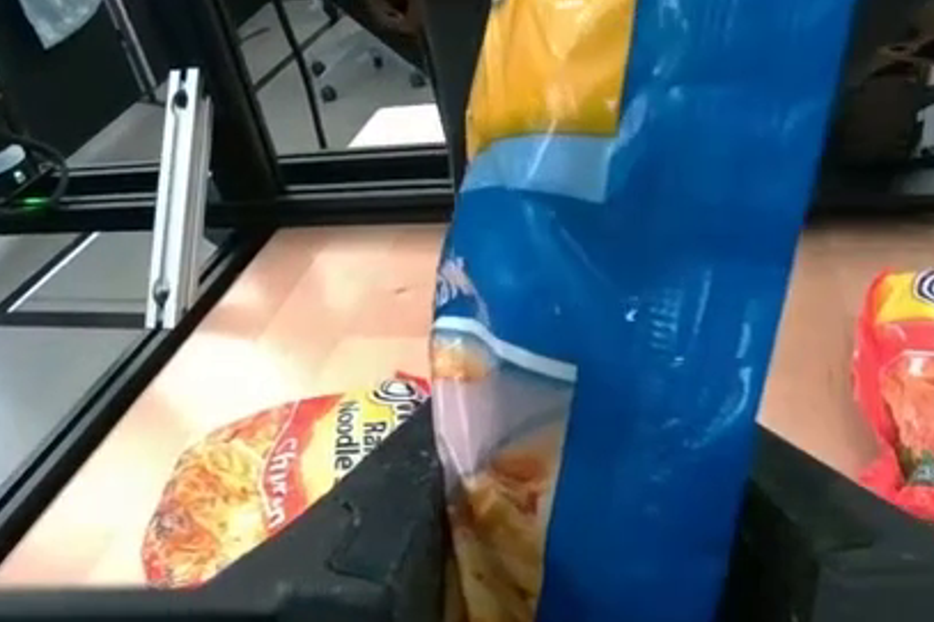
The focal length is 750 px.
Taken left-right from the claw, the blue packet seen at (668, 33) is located 0.6 cm to the right.
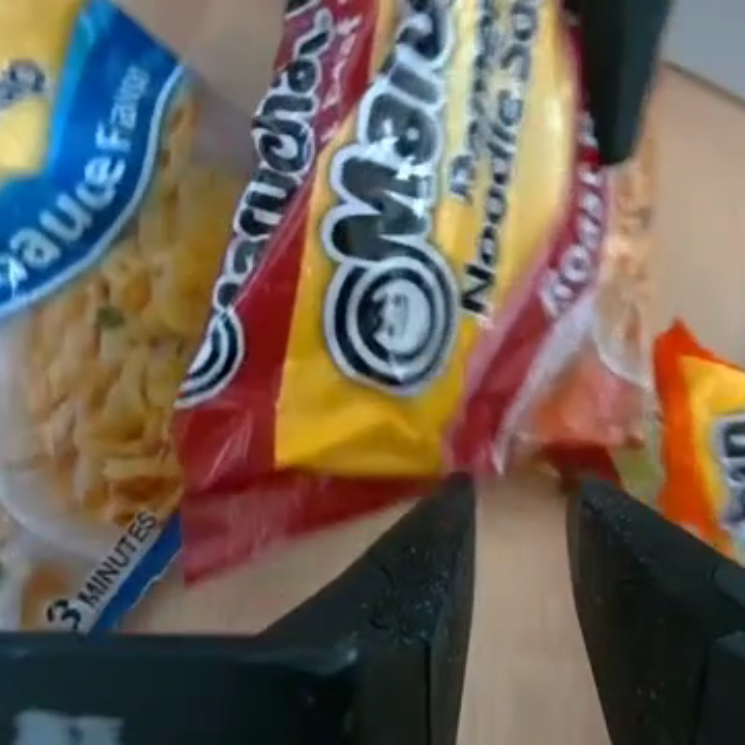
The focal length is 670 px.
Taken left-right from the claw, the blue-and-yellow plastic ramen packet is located 8.5 cm to the left.
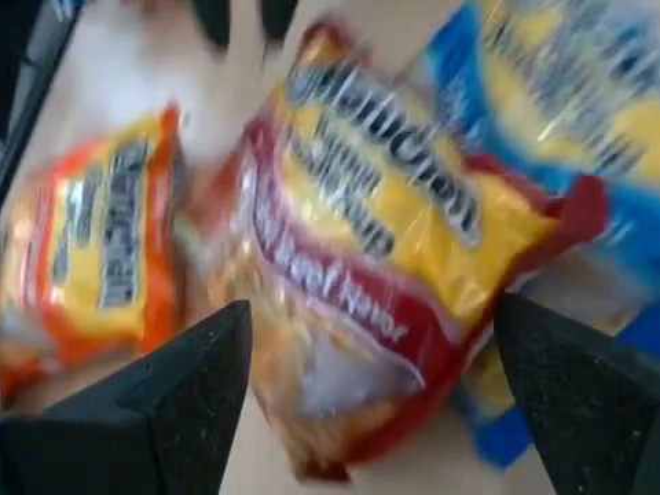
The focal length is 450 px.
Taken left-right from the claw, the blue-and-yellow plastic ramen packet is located 5.9 cm to the right.
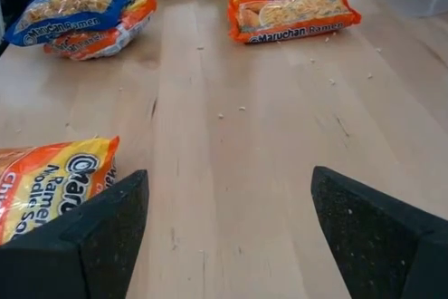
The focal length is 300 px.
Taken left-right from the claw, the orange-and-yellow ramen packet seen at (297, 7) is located 9.7 cm to the right.
